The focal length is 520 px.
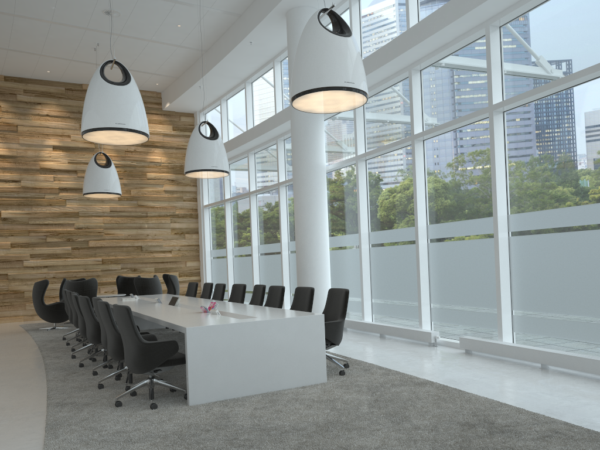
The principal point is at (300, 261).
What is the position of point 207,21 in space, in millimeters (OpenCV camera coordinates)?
(-2053, -5285, 11489)

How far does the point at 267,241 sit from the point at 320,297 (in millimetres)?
3758

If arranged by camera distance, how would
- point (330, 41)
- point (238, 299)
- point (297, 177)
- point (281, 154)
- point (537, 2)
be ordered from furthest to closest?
1. point (281, 154)
2. point (297, 177)
3. point (238, 299)
4. point (537, 2)
5. point (330, 41)

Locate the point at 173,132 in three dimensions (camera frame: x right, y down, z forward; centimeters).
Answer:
(-393, -399, 1610)

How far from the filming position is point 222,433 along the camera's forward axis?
3.99 metres

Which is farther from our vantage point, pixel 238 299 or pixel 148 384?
pixel 238 299

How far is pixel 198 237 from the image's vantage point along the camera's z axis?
1641 cm

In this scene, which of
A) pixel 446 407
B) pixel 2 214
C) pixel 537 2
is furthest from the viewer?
pixel 2 214

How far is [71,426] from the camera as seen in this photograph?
431cm

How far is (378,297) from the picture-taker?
30.5ft

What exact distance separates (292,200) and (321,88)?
663 cm

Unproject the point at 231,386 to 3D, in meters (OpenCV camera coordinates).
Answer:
(-0.67, 1.21, 5.02)

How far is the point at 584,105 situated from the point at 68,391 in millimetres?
6375

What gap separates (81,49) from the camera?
12.6 meters

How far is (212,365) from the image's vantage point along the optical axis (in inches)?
194

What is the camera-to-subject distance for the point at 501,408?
433cm

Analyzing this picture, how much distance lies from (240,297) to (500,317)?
422cm

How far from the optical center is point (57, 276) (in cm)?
1457

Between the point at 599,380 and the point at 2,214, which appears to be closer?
the point at 599,380

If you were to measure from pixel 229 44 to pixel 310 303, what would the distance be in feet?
25.2

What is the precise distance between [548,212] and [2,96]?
1412 cm

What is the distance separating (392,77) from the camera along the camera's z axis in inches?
333

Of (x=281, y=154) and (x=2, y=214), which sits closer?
(x=281, y=154)
